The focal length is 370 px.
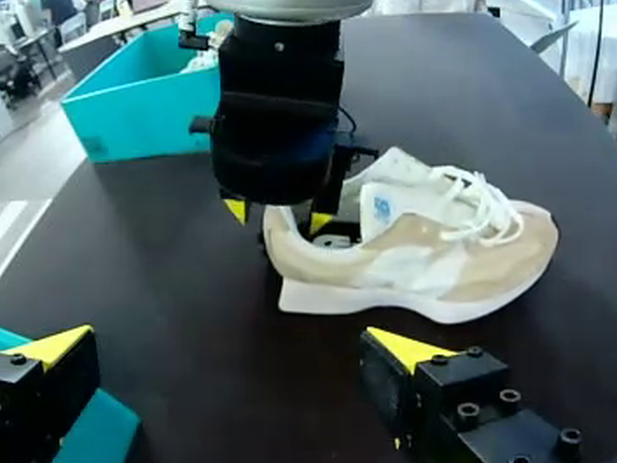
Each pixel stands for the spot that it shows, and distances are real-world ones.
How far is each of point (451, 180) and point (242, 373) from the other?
0.805ft

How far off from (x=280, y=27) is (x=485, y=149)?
40.9 centimetres

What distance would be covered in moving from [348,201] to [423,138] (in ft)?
0.775

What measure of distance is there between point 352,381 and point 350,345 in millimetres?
35

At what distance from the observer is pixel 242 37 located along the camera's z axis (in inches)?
6.78

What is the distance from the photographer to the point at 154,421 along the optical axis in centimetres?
27.9

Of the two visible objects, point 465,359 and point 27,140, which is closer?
point 465,359

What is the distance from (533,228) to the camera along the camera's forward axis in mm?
293

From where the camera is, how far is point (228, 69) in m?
0.179

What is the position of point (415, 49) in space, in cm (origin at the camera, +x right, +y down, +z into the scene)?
(25.8, -39.4, 74.0)

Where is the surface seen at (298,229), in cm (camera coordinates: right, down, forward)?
(-0.9, -0.1, 32.6)

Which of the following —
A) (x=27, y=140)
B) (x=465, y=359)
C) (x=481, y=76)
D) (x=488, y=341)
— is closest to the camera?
(x=465, y=359)

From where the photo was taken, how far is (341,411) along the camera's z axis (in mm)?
279

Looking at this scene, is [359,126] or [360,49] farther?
[360,49]

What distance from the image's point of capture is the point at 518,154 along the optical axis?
0.458m

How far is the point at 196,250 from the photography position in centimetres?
41.9

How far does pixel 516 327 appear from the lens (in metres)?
0.301

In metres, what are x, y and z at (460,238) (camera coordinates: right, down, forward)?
(0.122, 0.008, 0.278)

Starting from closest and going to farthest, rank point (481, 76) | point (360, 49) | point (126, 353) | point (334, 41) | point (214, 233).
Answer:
point (334, 41)
point (126, 353)
point (214, 233)
point (481, 76)
point (360, 49)

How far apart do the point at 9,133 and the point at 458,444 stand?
4.579m

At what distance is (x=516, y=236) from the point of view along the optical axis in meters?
0.280

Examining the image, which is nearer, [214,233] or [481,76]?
[214,233]

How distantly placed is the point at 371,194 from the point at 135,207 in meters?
0.356
